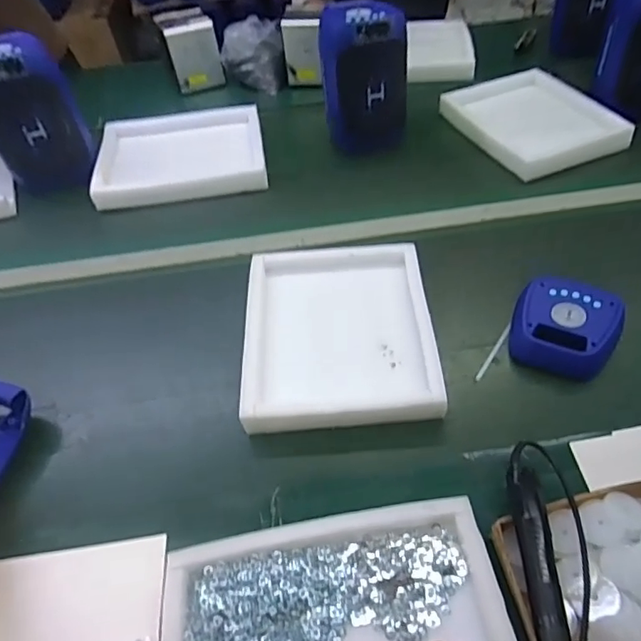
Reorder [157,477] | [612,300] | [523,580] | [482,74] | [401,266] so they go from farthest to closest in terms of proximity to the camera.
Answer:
1. [482,74]
2. [401,266]
3. [612,300]
4. [157,477]
5. [523,580]

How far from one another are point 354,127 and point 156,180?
416 millimetres

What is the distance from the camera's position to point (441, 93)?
126.8 centimetres

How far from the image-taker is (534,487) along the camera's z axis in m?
0.56

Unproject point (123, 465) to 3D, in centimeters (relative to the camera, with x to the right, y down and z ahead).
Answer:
(-25.9, 19.8, 71.0)

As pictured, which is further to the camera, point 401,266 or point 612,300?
point 401,266

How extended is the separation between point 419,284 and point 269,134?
733mm

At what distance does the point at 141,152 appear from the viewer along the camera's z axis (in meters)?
1.22

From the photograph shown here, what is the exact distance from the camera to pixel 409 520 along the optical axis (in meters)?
0.58

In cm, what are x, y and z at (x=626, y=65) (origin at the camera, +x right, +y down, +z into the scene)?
(62.5, -50.6, 110.2)

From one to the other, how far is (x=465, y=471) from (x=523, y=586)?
16.3cm

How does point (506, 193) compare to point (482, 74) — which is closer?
point (506, 193)

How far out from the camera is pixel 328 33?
3.577 feet

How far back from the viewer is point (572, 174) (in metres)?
1.08

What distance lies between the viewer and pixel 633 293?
965 millimetres

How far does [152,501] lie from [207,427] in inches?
4.87

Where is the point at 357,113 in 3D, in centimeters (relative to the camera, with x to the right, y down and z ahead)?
(8.2, -40.6, 114.3)

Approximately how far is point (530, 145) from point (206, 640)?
3.273 feet

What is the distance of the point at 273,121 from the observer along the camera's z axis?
1414mm

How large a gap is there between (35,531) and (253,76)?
1172 mm

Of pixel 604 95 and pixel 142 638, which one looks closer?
pixel 142 638

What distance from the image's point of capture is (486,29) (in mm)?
1447

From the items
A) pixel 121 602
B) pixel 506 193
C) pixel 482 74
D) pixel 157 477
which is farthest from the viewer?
pixel 482 74
